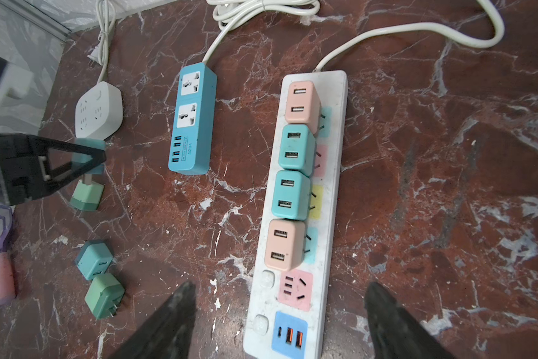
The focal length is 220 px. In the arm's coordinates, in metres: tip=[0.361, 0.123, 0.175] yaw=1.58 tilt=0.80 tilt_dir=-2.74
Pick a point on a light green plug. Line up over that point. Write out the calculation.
Light green plug: at (87, 197)
Going straight down, the gripper lands at: (326, 255)
Gap right in the picture ≈ -0.411 m
Gap up in the picture ≈ 0.079 m
Picture right, in the arm's axes = (cos(yaw), sin(yaw)) = (cos(1.58), sin(1.58)) = (-0.009, 1.000)
Picture up, in the arm's axes = (-sin(yaw), cos(yaw)) = (-1.000, -0.009)
Move = gap right * picture right + gap up * picture up = -0.411 * (-0.009, 1.000) + 0.079 * (-1.000, -0.009) = (-0.075, -0.412) m
Target = tip + move = (0.361, 0.123) + (-0.075, -0.412) = (0.286, -0.289) m
Distance to move = sqrt((-0.075)^2 + (-0.412)^2) = 0.419 m
Lined up before the move (within 0.02 m)? 0.419 >= 0.02, so no
